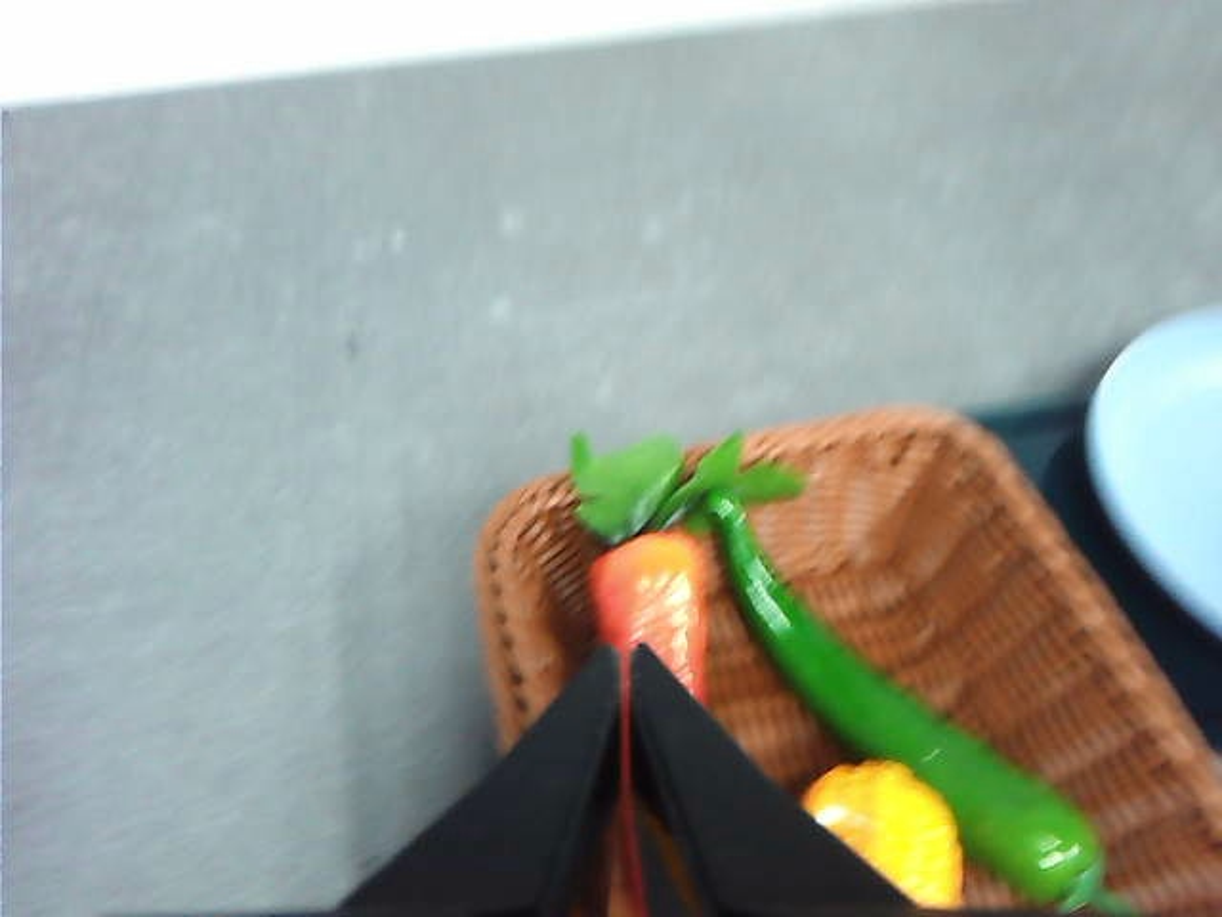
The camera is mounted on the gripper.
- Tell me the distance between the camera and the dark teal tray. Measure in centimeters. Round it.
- about 41 centimeters
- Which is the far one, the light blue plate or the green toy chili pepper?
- the light blue plate
